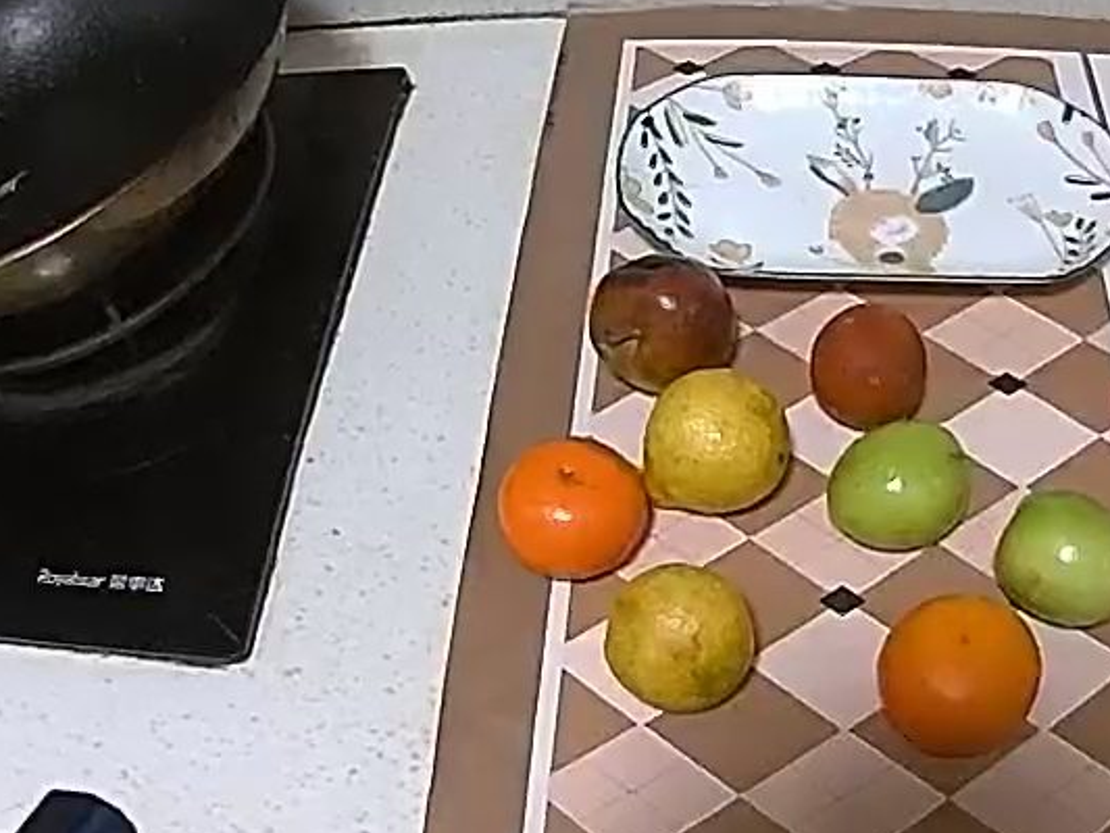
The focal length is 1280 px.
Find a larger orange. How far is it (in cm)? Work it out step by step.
Pixel: (954, 673)
Endpoints: (960, 594), (960, 756)
Size in pixels = 756 - 594 = 162 px
Physical size ≈ 6.4 cm
Depth = focal length × physical size / size in pixels = 1280 × 6.4 / 162 = 50.6 cm
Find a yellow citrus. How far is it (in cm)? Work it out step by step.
Pixel: (713, 442)
Endpoints: (642, 441), (790, 441)
Size in pixels = 790 - 642 = 148 px
Physical size ≈ 6.3 cm
Depth = focal length × physical size / size in pixels = 1280 × 6.3 / 148 = 54.5 cm
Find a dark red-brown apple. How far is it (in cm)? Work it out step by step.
Pixel: (659, 317)
Endpoints: (594, 345), (729, 294)
Size in pixels = √((729 - 594)² + (345 - 294)²) = 144 px
Physical size ≈ 6.6 cm
Depth = focal length × physical size / size in pixels = 1280 × 6.6 / 144 = 58.7 cm
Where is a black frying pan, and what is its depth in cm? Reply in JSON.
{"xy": [30, 113], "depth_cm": 67.5}
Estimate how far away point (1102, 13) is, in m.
0.77
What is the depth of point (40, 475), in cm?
59.4
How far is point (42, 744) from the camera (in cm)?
51.5
